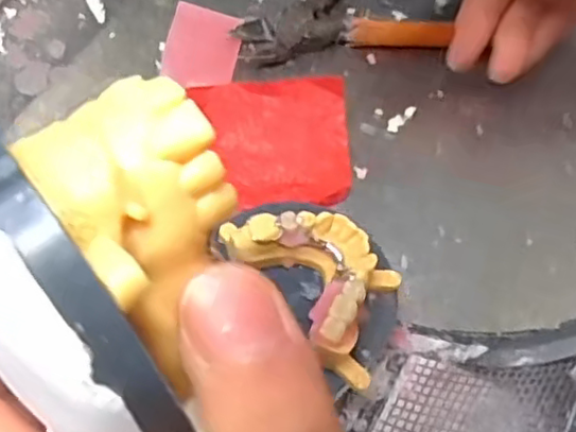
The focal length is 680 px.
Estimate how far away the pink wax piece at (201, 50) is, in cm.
29.4
